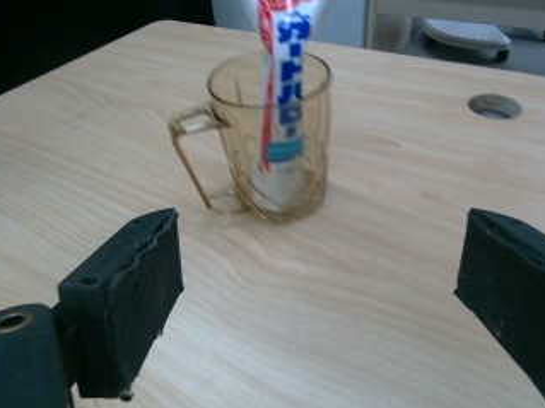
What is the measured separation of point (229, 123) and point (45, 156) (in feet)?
0.817

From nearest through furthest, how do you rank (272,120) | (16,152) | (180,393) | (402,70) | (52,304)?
(180,393) < (272,120) < (52,304) < (16,152) < (402,70)

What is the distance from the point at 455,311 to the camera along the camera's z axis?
21.3 cm

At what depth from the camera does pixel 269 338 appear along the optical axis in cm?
21.4

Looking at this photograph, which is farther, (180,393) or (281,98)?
(281,98)

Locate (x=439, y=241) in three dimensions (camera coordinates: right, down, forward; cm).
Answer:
(11.5, 2.6, 24.9)

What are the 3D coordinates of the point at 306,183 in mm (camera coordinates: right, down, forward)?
(24, -14, 262)

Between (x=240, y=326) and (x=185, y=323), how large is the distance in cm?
3.4

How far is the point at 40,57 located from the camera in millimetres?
1190

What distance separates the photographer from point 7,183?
350mm

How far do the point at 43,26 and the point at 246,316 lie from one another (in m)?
1.320

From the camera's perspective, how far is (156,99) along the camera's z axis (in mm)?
437

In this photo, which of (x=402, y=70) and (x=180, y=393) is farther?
(x=402, y=70)

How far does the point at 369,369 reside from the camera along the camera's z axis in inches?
7.69

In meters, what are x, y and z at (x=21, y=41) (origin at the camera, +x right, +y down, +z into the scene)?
(-0.750, -0.487, 1.138)

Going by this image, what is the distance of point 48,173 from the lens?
355mm

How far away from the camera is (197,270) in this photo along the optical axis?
255 millimetres

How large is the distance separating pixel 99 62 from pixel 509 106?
52.6 cm

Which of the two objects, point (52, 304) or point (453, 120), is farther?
point (453, 120)

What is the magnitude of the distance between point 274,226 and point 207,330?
8.9 centimetres

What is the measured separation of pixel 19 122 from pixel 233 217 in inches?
12.32

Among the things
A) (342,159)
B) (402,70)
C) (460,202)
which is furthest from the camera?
(402,70)

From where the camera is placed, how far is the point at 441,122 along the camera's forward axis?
13.72 inches
